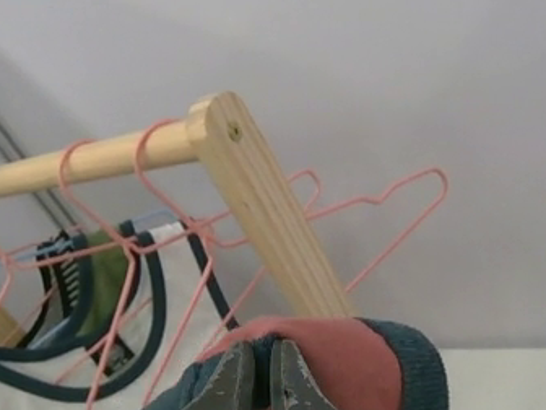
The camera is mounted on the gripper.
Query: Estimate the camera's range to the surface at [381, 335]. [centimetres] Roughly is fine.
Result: 16 cm or so.
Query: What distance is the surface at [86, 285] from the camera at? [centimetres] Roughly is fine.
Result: Depth: 71 cm.
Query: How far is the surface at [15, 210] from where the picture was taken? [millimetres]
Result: It's about 1008 mm away.
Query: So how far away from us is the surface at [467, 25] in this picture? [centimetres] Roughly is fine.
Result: Approximately 64 cm.
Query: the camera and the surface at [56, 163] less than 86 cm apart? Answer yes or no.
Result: yes
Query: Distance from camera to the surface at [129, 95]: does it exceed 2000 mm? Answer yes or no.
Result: no
